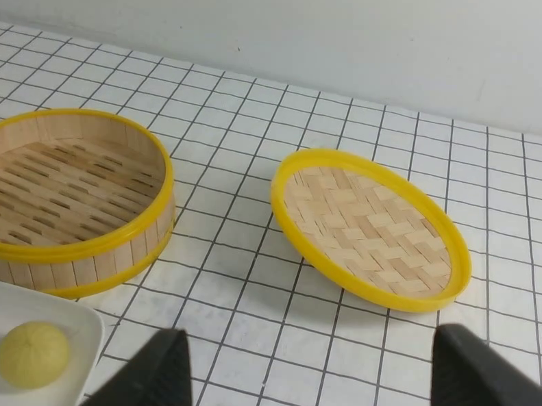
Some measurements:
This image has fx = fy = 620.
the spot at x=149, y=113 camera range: 82.9 cm
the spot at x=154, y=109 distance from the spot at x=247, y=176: 18.3 cm
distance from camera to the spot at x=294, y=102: 87.5 cm
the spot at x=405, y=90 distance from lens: 86.5 cm
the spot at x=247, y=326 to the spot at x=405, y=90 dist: 44.6 cm
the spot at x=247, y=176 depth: 74.7 cm
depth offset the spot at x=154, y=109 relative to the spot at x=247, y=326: 25.7 cm
